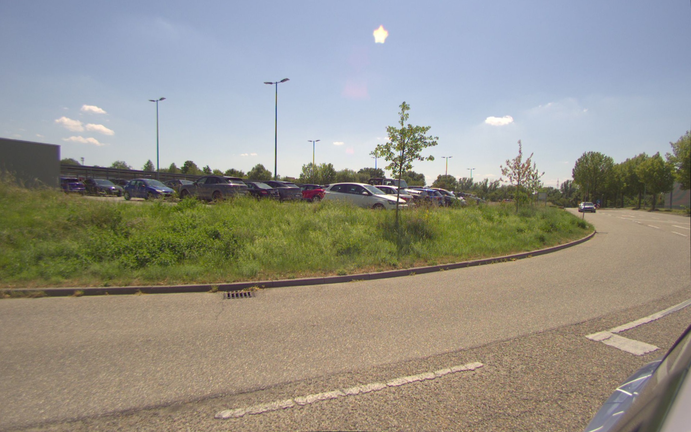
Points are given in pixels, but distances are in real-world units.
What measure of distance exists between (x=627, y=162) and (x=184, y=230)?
3851 inches

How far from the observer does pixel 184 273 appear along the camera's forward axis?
6508mm

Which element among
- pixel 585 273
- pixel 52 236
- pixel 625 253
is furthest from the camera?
pixel 625 253

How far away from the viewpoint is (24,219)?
7.73 meters

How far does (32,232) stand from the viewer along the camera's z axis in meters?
7.32

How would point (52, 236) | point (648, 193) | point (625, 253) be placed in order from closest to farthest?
point (52, 236) < point (625, 253) < point (648, 193)

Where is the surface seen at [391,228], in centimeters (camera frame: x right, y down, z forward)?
(150, 46, 1066)

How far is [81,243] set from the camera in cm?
705

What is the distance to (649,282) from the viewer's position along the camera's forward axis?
23.4 feet

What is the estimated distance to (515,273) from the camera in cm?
783

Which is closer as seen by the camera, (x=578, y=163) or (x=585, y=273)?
(x=585, y=273)

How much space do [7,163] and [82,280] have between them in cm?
1152

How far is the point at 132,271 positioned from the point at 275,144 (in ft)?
83.4

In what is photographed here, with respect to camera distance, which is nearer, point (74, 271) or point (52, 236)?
point (74, 271)

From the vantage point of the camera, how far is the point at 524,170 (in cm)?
2230

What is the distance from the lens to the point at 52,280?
19.1 feet

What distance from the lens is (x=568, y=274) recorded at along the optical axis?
25.2 feet

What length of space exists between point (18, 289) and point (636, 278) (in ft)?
36.9

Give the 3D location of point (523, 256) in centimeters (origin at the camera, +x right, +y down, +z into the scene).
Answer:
(527, 123, 1030)

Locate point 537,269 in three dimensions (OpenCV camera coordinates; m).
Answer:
(4.61, 1.30, 8.39)

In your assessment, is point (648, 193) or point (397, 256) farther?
point (648, 193)

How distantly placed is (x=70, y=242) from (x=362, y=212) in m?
7.52

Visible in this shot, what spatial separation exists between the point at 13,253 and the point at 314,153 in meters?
59.6
